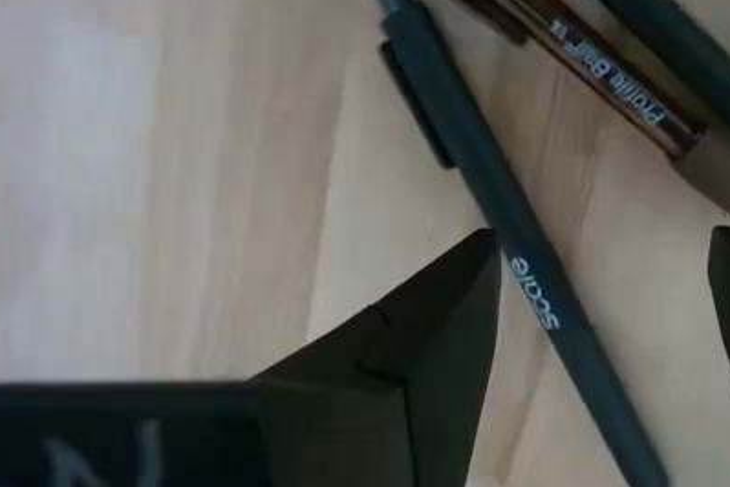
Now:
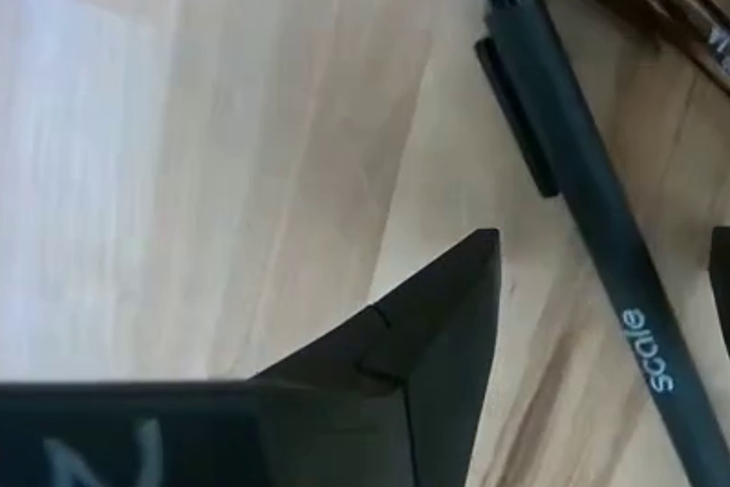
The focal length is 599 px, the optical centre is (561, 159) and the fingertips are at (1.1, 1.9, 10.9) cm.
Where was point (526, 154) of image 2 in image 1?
[426, 135]
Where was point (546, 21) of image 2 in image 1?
[429, 23]
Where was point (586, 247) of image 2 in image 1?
[480, 210]
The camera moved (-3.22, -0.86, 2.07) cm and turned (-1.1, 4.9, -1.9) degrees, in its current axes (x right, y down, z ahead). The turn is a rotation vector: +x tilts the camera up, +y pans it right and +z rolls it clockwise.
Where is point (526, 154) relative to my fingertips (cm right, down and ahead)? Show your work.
Same point in image 1: (426, 135)
Lens distortion: small
With the camera's turn undone = (426, 135) rotated by (1.1, -4.9, 1.9) degrees = (372, 117)
Disparity in x = 372 − 526 = -154 px
Pixels from centre = 372 − 561 = -189 px
Depth = (focal length × move right − pixels from centre × move ahead) ÷ disparity = (599 × (-3.22) − (-189) × 2.07) ÷ (-154) = (-1928.78 − (-391.23)) ÷ (-154) = -1537.55 ÷ (-154) = 10.0 cm
Right of the camera = (x − centre x) × depth ÷ focal length = (526 − 561) × 10.0 ÷ 599 = -0.6 cm
Down from the camera = (y − centre y) × depth ÷ focal length = (154 − 159) × 10.0 ÷ 599 = -0.1 cm
From the fingertips = (right, down, depth) − fingertips = (-0.6, -0.1, 10.0) − (1.1, 1.9, 10.9) = (-1.7, -2.0, -0.9) cm
If I closed now, would that point be between the fingertips? no
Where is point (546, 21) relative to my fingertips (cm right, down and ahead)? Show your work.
Same point in image 1: (429, 23)
Lens distortion: small
With the camera's turn undone = (429, 23) rotated by (1.1, -4.9, 1.9) degrees = (378, 2)
Disparity in x = 378 − 546 = -168 px
Pixels from centre = 378 − 561 = -183 px
Depth = (focal length × move right − pixels from centre × move ahead) ÷ disparity = (599 × (-3.22) − (-183) × 2.07) ÷ (-168) = (-1928.78 − (-378.81)) ÷ (-168) = -1549.97 ÷ (-168) = 9.2 cm
Right of the camera = (x − centre x) × depth ÷ focal length = (546 − 561) × 9.2 ÷ 599 = -0.2 cm
Down from the camera = (y − centre y) × depth ÷ focal length = (21 − 159) × 9.2 ÷ 599 = -2.1 cm
From the fingertips = (right, down, depth) − fingertips = (-0.2, -2.1, 9.2) − (1.1, 1.9, 10.9) = (-1.3, -4.0, -1.7) cm
If I closed now, would that point be between the fingertips? no
